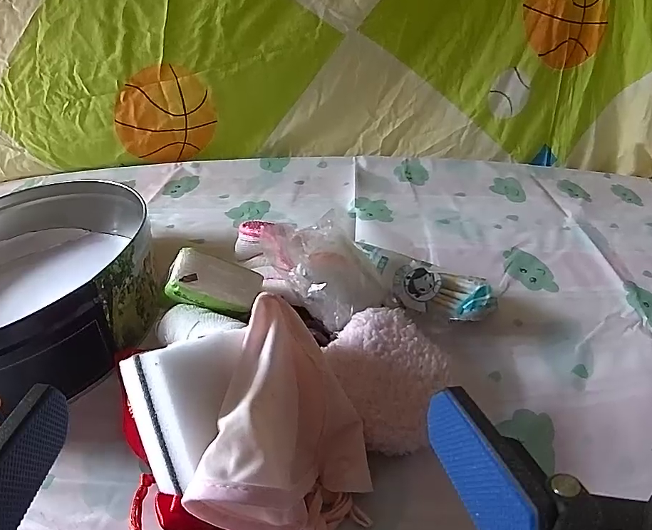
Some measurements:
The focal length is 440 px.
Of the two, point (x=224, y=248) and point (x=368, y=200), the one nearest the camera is point (x=224, y=248).
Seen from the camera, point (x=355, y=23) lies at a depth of 46.8cm.
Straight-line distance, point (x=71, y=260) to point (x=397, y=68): 43.9cm.
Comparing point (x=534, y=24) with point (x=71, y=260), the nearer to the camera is point (x=71, y=260).
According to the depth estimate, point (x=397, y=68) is 51.1cm from the camera.
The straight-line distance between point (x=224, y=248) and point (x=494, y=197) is 30.0cm.
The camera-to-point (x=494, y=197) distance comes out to 46.5cm.
